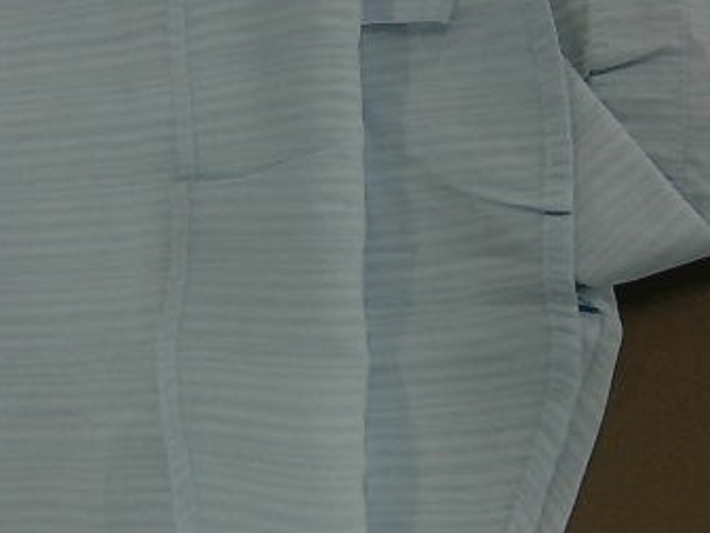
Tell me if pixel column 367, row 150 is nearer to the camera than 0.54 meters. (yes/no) yes
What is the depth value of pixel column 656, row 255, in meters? roughly 0.306 meters
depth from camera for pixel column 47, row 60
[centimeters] roughly 32.5 centimeters
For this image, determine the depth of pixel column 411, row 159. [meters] roughly 0.318 meters
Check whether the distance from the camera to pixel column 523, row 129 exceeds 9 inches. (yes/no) yes
